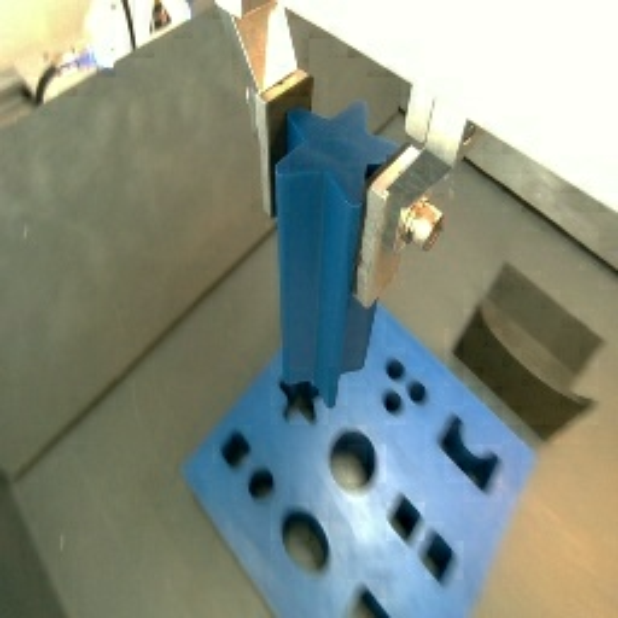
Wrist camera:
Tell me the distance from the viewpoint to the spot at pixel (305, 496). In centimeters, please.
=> The camera is separated from the spot at pixel (305, 496) by 32 cm.
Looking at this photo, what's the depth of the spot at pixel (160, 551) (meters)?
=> Looking through the camera, the spot at pixel (160, 551) is about 0.35 m away.
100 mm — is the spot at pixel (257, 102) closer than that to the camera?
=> nope
